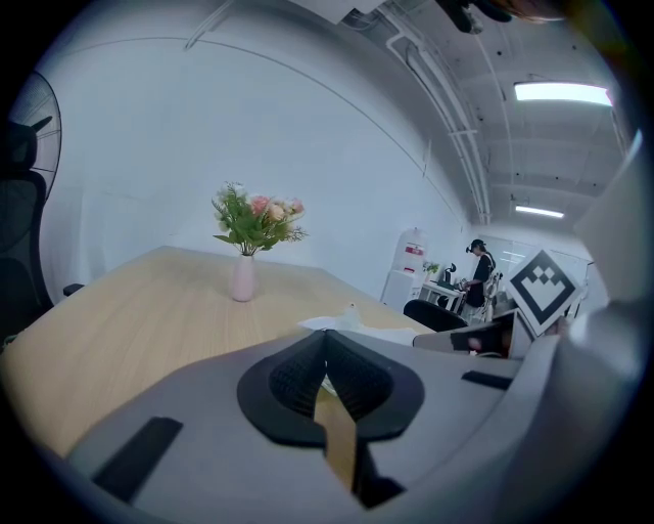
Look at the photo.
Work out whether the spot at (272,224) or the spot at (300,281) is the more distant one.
the spot at (300,281)
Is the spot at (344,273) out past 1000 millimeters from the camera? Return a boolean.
true
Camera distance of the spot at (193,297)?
306 millimeters
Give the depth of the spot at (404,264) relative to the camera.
1460 millimeters
